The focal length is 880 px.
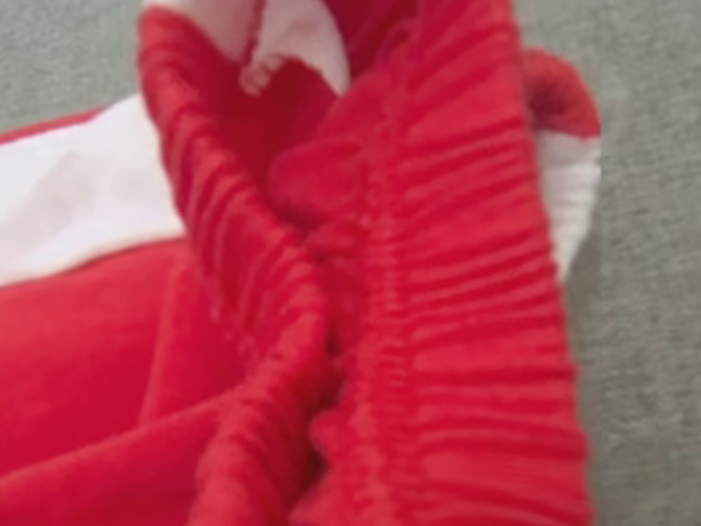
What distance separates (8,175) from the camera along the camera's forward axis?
0.494ft

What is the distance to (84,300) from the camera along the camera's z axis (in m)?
0.12

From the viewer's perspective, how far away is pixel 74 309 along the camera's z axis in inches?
4.90

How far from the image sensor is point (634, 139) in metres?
0.12

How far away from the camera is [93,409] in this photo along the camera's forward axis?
119 millimetres

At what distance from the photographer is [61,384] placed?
119mm

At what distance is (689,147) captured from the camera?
118 millimetres

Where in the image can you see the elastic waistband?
(391,380)
